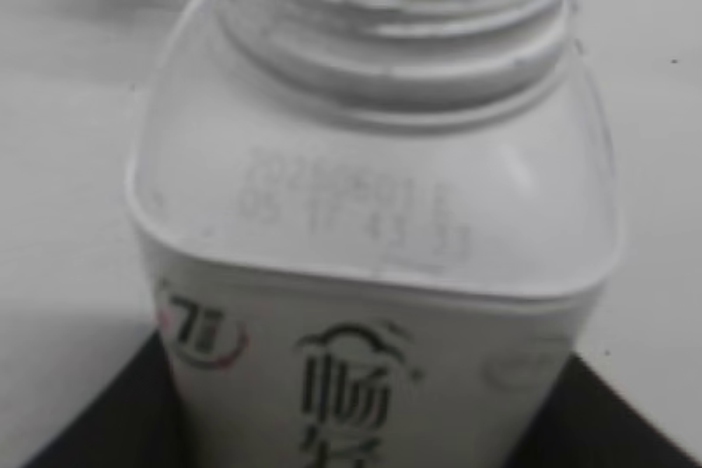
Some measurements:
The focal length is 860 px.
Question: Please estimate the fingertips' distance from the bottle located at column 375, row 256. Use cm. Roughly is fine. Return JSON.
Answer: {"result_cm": 4}

